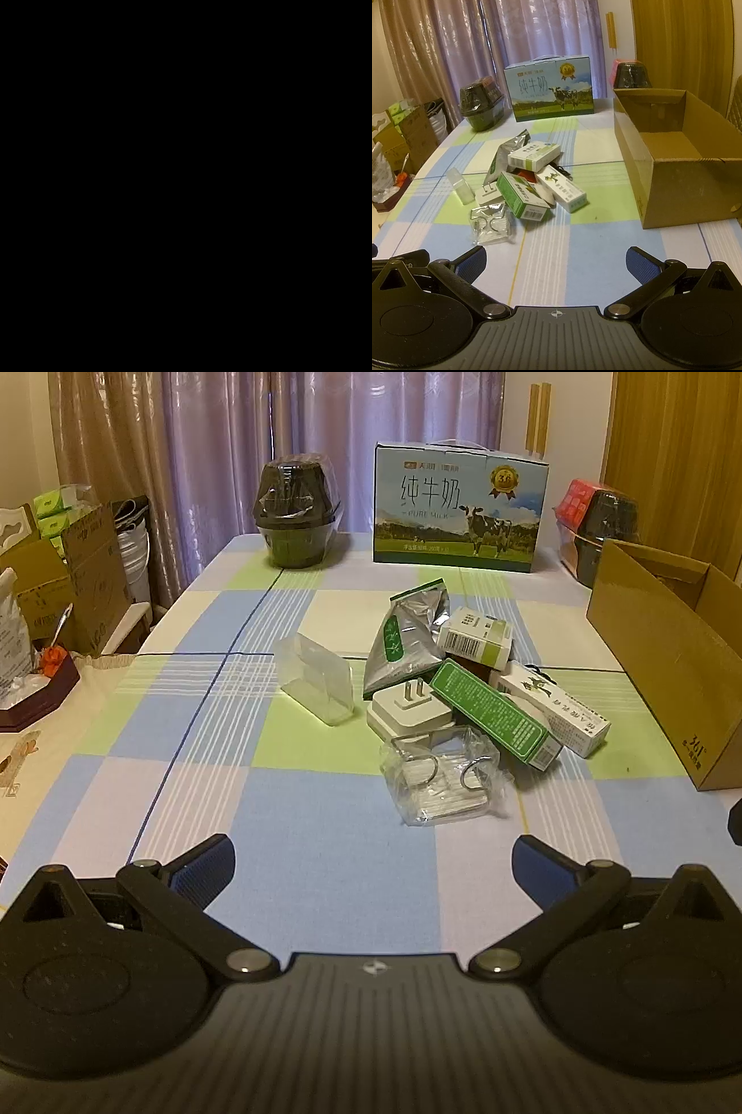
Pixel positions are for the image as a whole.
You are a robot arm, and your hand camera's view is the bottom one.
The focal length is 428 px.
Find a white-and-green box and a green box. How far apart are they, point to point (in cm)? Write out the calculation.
White-and-green box: pixel (477, 638), depth ≈ 39.9 cm
Green box: pixel (497, 712), depth ≈ 32.7 cm
Offset across the image ≈ 7.6 cm
Depth offset = 39.9 - 32.7 = 7.2 cm
Total distance = √(offset across the image² + depth offset²) = √(7.6² + 7.2²) = 10.5 cm
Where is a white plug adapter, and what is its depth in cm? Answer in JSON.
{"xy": [412, 712], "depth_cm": 35.9}
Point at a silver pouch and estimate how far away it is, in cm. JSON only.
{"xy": [408, 638], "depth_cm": 42.4}
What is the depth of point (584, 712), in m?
0.367
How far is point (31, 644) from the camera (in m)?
0.857
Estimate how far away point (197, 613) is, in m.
0.547
